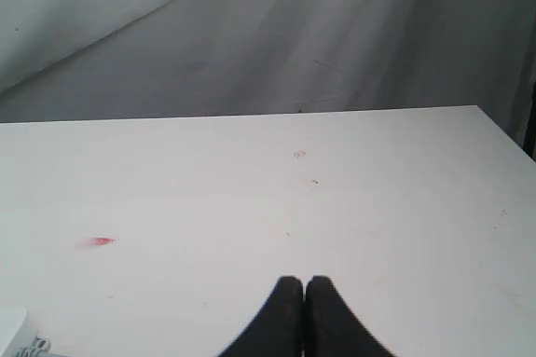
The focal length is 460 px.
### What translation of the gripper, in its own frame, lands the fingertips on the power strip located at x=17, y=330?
Move the gripper 7.2 inches to the left, 4.3 inches down and 6.1 inches forward.

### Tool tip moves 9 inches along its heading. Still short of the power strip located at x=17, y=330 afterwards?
No.

